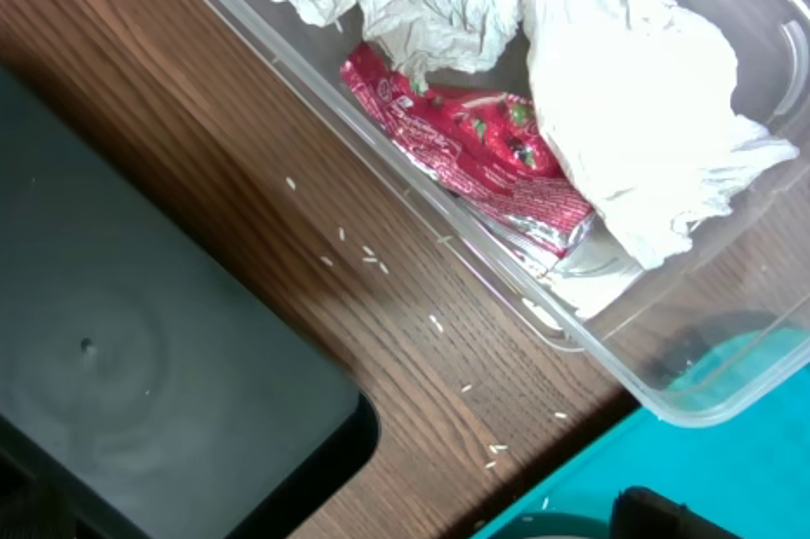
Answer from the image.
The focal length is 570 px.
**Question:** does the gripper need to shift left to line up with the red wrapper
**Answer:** no

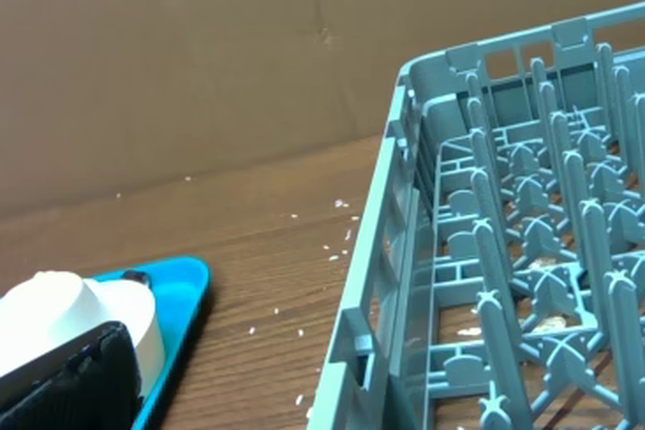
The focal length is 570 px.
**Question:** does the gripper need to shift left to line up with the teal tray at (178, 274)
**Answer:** yes

